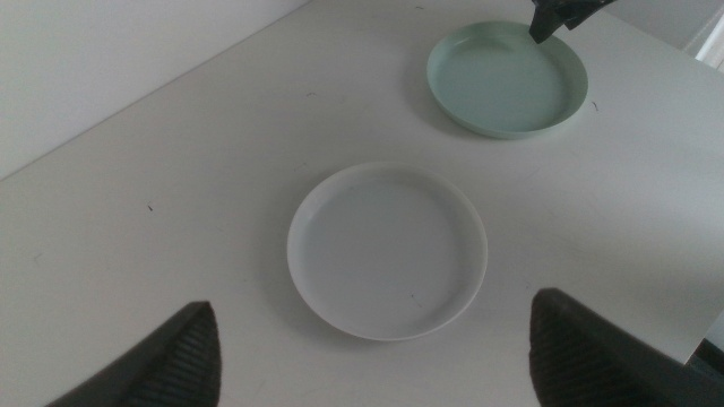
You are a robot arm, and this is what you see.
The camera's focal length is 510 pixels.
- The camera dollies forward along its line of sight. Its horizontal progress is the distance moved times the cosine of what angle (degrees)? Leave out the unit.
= 53
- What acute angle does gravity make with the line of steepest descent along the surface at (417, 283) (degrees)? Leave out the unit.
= 88
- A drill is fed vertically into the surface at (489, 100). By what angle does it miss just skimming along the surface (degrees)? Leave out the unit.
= 87
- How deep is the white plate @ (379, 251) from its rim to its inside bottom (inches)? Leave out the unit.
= 0.6
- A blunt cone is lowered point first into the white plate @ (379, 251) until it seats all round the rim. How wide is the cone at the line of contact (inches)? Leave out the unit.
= 7.4
